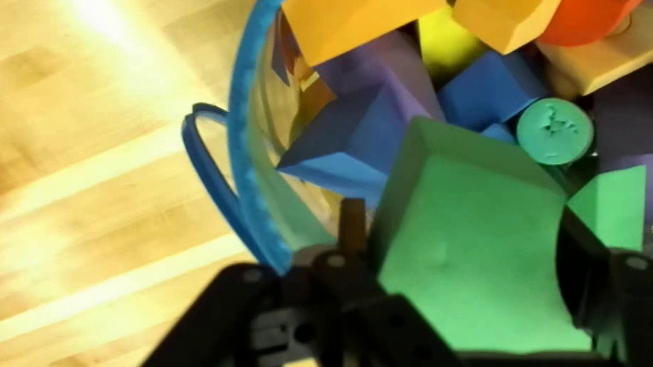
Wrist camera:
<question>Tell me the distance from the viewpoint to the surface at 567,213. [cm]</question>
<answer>Depth: 14.5 cm.</answer>
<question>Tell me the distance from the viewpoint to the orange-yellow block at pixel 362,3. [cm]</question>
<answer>Depth: 22.9 cm.</answer>
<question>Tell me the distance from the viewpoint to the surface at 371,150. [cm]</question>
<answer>Depth: 25.1 cm.</answer>
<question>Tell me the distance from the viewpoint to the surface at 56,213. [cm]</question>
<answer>Depth: 49.2 cm.</answer>
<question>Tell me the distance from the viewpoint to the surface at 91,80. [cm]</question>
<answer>Depth: 43.4 cm.</answer>
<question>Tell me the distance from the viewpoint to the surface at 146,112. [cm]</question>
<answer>Depth: 44.9 cm.</answer>
